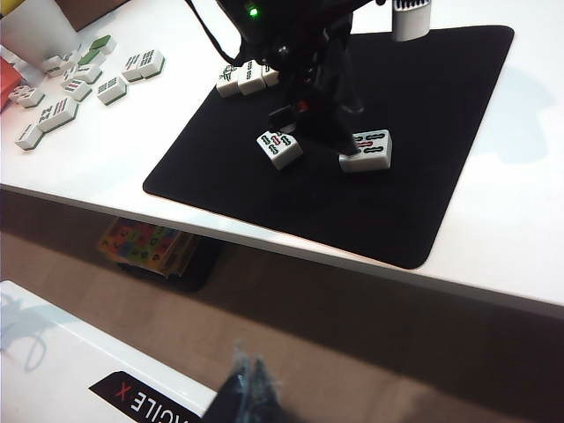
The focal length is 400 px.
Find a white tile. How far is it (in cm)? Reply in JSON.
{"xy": [373, 143], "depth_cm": 36.0}
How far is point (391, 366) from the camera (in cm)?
103.5
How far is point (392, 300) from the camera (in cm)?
112.6
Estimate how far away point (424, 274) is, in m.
0.30
